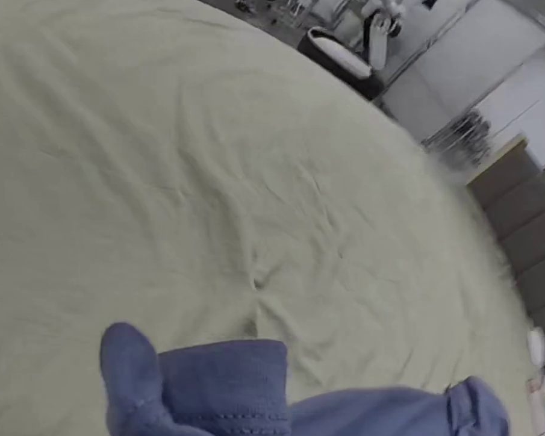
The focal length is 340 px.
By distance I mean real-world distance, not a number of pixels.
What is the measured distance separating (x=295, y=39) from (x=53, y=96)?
3.581 m

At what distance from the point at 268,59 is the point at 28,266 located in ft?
2.375

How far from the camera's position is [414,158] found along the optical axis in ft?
3.414

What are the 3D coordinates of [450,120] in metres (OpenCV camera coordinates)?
(1.587, -0.914, 2.793)

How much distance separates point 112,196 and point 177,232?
0.217 ft

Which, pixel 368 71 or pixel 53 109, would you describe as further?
pixel 368 71

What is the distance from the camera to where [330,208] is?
482 mm

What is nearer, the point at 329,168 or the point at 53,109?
the point at 53,109

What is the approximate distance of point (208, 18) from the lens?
0.767m

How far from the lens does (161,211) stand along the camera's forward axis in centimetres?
29.6

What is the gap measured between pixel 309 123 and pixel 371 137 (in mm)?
283

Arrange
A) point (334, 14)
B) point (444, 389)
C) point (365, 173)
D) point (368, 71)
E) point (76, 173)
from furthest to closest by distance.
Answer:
point (334, 14) → point (368, 71) → point (365, 173) → point (444, 389) → point (76, 173)

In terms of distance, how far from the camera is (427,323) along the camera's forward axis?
1.571 feet

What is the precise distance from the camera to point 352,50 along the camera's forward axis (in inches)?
105.73

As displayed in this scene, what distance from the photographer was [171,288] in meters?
0.253

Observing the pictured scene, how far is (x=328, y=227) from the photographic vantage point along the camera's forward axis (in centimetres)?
44.8

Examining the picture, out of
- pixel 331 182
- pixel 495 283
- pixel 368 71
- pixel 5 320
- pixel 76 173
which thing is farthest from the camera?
pixel 368 71

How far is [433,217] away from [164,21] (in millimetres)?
732

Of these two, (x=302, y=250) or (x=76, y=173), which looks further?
(x=302, y=250)

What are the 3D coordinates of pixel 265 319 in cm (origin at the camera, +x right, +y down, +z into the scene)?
(-0.4, 8.8, 29.0)

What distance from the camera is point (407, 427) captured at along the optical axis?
291mm

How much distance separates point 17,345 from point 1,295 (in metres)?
0.038

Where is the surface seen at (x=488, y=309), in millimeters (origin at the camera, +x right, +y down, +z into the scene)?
(556, 191, 749)
